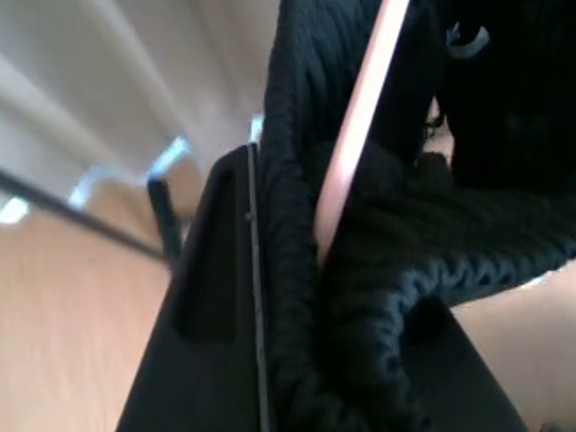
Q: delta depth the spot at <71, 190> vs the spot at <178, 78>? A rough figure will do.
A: 36 cm, approximately.
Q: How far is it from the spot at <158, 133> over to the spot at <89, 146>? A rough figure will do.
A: Looks like 14 cm.
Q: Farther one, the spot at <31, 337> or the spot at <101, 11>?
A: The spot at <31, 337>, it's more distant.
